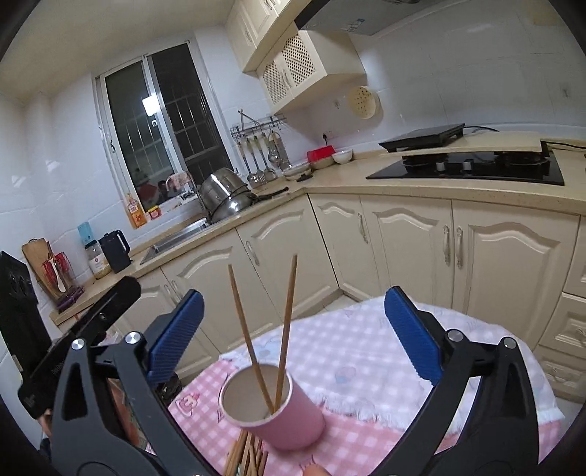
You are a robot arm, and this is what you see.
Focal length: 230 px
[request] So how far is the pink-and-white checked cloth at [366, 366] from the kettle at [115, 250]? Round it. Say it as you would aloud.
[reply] One hundred thirty-five centimetres.
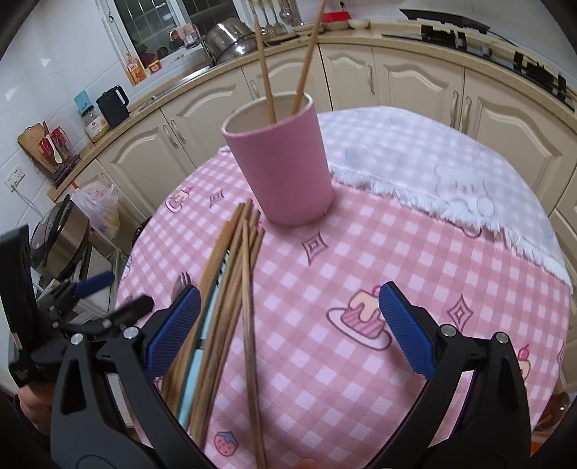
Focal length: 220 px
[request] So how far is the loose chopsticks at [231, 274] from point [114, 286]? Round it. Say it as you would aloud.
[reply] Ninety-six centimetres.
